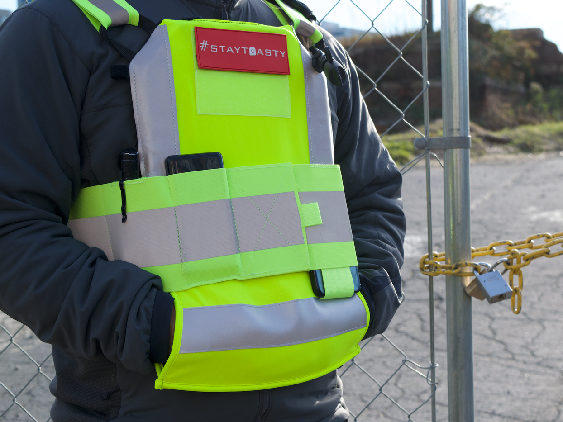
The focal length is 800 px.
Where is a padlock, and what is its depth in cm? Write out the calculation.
Position in the image: (493, 286)
Opposite edges: (475, 270), (505, 298)
Size in the image = √((505 − 475)² + (298 − 270)²) = 41 px
Actual size ≈ 6.0 cm
Depth = focal length × actual size ÷ size in the image = 800 × 6.0 ÷ 41 = 117.1 cm
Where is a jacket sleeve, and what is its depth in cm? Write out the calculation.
Position in the image: (369, 195)
Opposite edges: (331, 35), (384, 329)
Size in the image = √((384 − 331)² + (329 − 35)²) = 299 px
Actual size ≈ 42.3 cm
Depth = focal length × actual size ÷ size in the image = 800 × 42.3 ÷ 299 = 113.2 cm
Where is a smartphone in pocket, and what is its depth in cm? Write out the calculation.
Position in the image: (193, 162)
Opposite edges: (164, 165), (223, 159)
Size in the image = √((223 − 164)² + (165 − 159)²) = 59 px
Actual size ≈ 6.7 cm
Depth = focal length × actual size ÷ size in the image = 800 × 6.7 ÷ 59 = 90.8 cm
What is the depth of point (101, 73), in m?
0.92
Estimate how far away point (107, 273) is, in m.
0.88
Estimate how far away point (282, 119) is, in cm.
96.9
